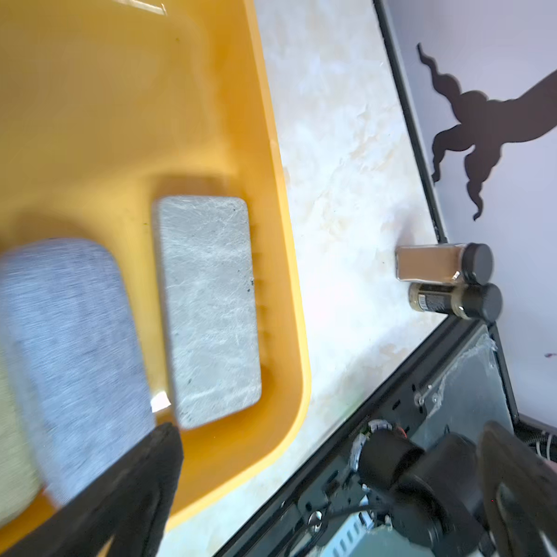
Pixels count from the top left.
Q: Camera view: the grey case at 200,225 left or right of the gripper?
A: I'd say left.
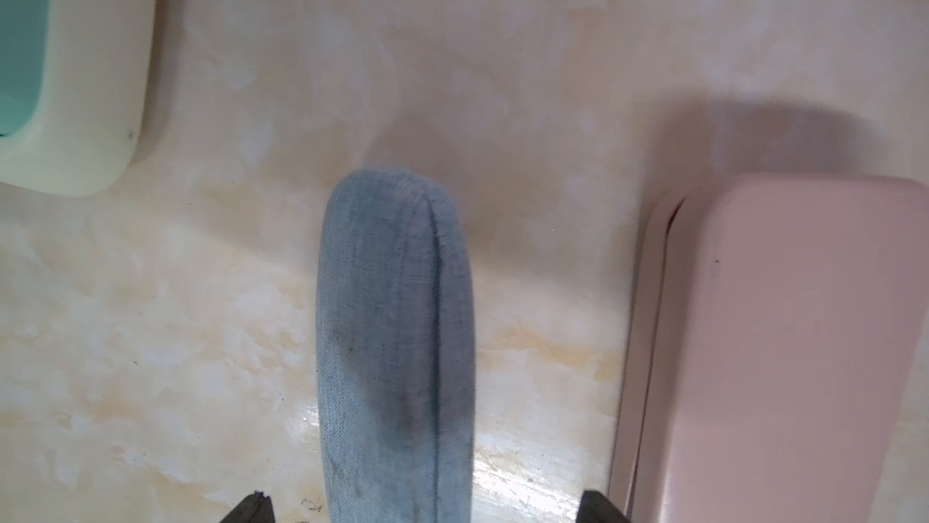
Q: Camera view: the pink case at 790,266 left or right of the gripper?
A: I'd say right.
